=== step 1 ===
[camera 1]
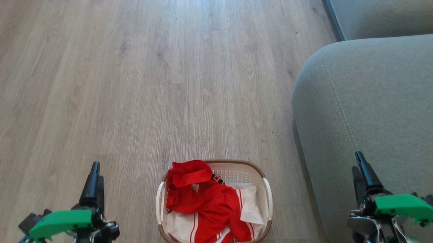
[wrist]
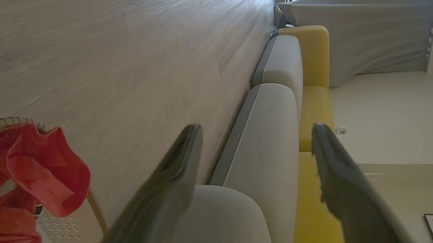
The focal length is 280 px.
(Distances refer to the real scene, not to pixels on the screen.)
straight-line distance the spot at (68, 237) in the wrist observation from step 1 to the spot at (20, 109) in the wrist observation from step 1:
0.222 m
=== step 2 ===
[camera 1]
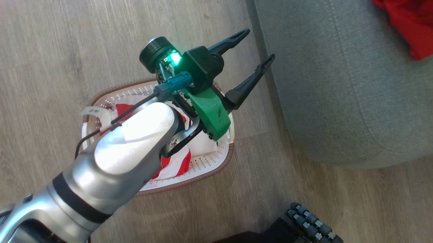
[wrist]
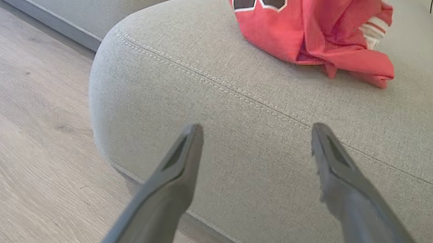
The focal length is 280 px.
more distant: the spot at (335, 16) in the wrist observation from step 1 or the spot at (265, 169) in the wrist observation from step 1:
the spot at (335, 16) in the wrist observation from step 1
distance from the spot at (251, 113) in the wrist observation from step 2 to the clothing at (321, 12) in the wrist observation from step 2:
0.132 m
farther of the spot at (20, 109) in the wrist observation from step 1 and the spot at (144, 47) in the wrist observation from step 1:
the spot at (144, 47) in the wrist observation from step 1
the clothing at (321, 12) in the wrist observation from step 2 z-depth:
0.266 m
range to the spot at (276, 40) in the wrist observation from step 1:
2.522 m
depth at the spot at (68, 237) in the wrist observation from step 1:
0.476 m
